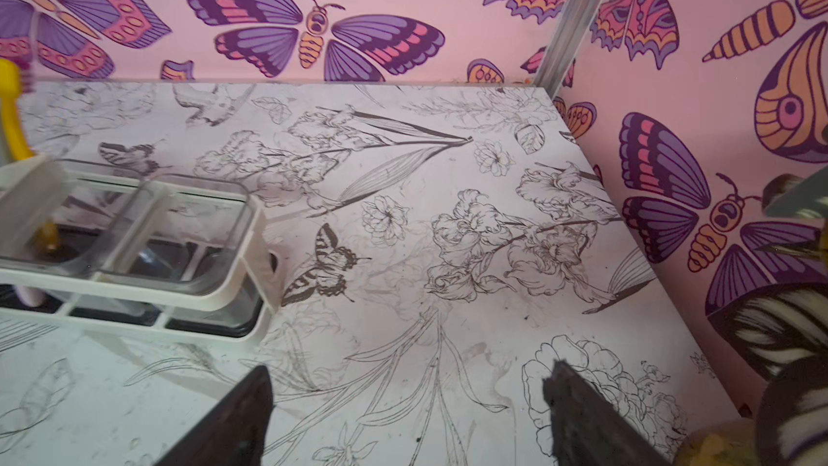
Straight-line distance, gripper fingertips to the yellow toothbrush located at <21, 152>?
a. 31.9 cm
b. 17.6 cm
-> a. 31.9 cm
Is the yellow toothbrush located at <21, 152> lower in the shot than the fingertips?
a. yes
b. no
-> b. no
